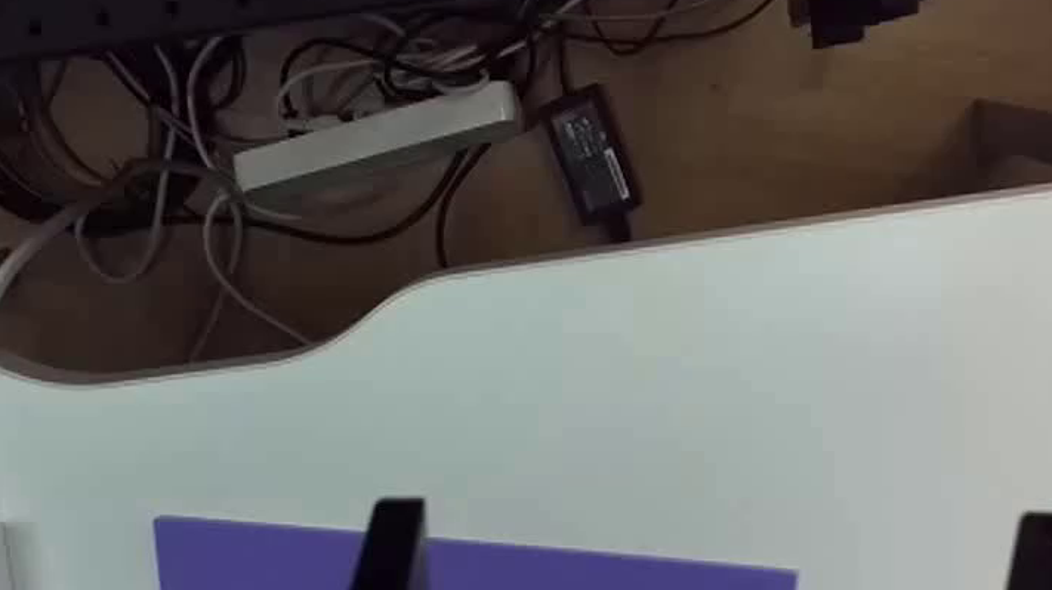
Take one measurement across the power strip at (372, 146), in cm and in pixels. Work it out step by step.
Actual span ≈ 32.3 cm
Endpoints: (240, 184), (520, 106)
Apparent span = √((520 - 240)² + (184 - 106)²) = 291 px
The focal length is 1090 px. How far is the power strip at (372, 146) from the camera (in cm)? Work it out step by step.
Depth = focal length × actual span / apparent span = 1090 × 32.3 / 291 = 121.0 cm
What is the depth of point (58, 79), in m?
1.26
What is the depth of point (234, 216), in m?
1.27
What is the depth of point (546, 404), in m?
0.51
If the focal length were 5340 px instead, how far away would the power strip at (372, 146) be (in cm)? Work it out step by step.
Depth = focal length × actual span / apparent span = 5340 × 32.3 / 291 = 592.7 cm
